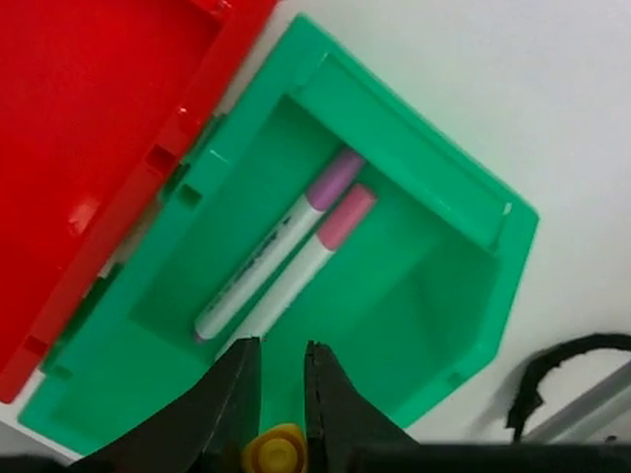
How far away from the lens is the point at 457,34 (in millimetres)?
236

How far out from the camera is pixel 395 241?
27.4 centimetres

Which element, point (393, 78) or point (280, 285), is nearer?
point (393, 78)

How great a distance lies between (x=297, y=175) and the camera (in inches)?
10.23

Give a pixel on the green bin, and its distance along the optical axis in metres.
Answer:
[426,296], 0.254 metres

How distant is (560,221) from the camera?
10.63 inches

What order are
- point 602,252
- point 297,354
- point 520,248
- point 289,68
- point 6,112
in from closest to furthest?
point 289,68 → point 520,248 → point 6,112 → point 602,252 → point 297,354

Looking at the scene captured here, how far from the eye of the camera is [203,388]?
0.352ft

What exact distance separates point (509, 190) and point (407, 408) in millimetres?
91

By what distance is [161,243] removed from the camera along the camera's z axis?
0.633 feet

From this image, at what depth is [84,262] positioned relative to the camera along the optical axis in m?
0.196

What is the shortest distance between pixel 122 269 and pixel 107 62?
94mm

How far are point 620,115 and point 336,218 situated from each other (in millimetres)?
122

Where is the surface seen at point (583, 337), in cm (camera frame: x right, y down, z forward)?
(13.3, 5.0, 29.7)

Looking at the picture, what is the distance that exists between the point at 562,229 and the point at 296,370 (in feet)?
0.472

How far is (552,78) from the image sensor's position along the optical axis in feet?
0.795

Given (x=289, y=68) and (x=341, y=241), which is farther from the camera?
(x=341, y=241)

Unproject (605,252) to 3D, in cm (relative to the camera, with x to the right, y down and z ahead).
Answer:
(13.2, 0.8, 27.6)
